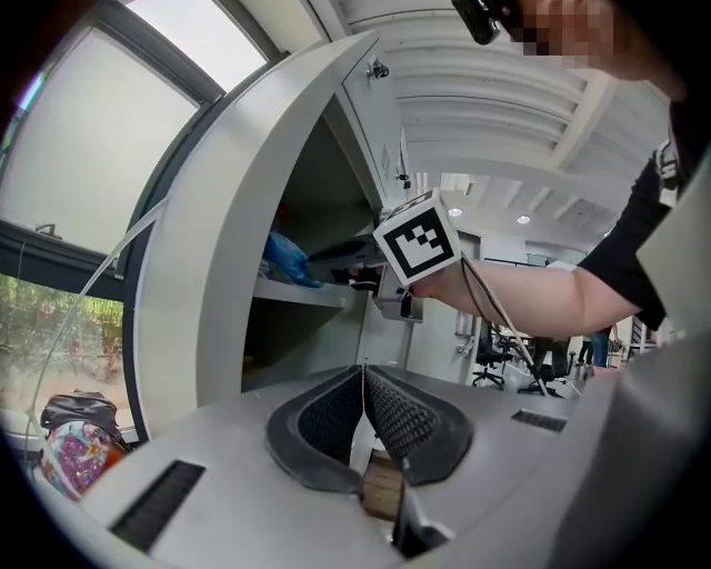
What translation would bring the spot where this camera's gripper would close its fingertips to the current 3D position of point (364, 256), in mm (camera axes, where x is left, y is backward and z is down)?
(0, -83, -86)

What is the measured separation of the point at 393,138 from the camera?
0.371m

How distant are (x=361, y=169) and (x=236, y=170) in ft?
0.718

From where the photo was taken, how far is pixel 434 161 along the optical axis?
1382 millimetres

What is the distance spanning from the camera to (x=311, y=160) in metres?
0.239

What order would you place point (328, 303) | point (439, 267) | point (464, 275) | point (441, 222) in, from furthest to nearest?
1. point (328, 303)
2. point (464, 275)
3. point (439, 267)
4. point (441, 222)

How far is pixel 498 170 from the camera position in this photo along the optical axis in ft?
3.801

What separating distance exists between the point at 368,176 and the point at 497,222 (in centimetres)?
639.5

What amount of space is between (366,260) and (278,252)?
116mm

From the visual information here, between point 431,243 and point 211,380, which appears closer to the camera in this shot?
point 211,380

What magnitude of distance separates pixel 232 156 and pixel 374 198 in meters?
0.275

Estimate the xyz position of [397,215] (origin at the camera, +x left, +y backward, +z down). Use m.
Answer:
(-0.035, -0.142, -0.062)

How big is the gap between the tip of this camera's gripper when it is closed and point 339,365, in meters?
0.263

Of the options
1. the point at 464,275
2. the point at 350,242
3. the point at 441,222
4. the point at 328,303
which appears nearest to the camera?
the point at 441,222

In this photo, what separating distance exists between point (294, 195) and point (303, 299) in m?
0.294

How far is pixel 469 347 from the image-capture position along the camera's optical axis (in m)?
0.311

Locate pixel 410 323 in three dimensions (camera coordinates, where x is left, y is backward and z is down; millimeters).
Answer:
(-105, -322, 79)

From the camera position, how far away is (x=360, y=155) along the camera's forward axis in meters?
0.217

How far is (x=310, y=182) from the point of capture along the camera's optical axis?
1.017 feet

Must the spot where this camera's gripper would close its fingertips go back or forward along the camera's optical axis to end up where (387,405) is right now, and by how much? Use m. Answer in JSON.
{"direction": "back", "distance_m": 0.031}

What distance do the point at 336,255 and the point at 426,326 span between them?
22.7 centimetres

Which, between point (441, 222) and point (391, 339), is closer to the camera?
point (441, 222)

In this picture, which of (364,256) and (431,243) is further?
(364,256)

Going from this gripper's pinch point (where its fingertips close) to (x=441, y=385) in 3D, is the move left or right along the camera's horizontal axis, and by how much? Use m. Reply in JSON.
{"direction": "right", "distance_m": 0.034}

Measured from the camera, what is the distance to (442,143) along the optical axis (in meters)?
1.310

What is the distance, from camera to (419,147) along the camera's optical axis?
1.411m

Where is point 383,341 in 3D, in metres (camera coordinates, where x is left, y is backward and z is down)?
(-0.052, -0.321, 0.114)
